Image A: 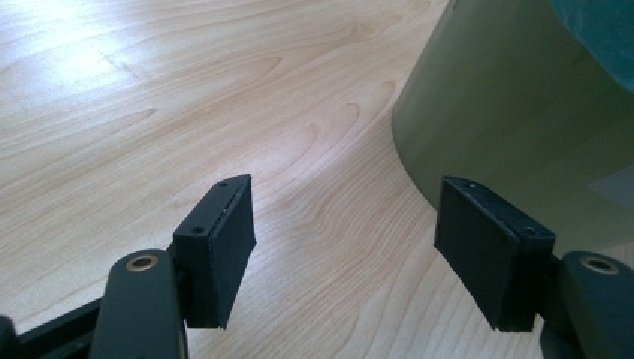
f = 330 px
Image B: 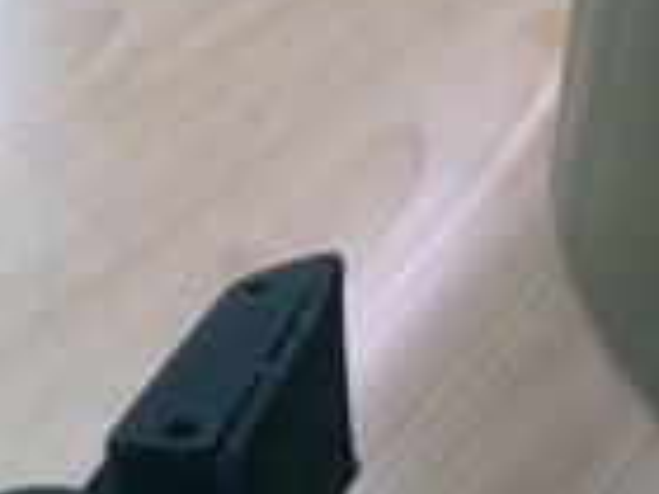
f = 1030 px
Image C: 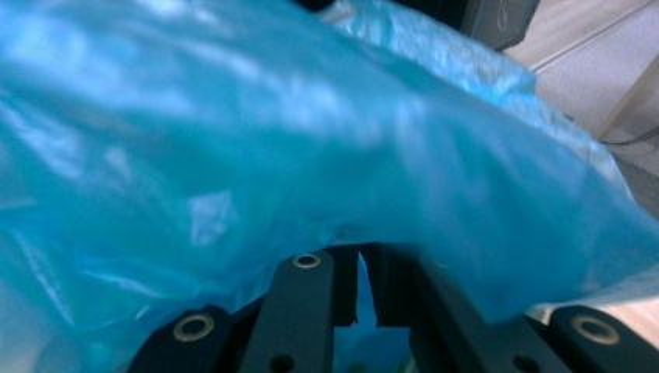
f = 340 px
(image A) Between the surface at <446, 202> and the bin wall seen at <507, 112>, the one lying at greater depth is the bin wall seen at <507, 112>.
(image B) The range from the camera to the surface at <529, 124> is 0.202 m.
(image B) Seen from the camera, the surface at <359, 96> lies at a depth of 0.206 m.
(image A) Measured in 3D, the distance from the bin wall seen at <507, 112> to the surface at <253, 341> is 0.148 m.
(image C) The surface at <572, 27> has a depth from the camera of 2.007 m.
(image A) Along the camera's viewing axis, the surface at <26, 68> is 0.173 m out.
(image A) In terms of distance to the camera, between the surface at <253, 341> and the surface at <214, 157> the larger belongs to the surface at <214, 157>.
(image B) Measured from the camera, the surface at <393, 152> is 0.197 m away.
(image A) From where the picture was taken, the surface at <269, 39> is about 0.245 m away.
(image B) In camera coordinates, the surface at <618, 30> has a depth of 0.137 m.
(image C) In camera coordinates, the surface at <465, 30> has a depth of 1.372 m.
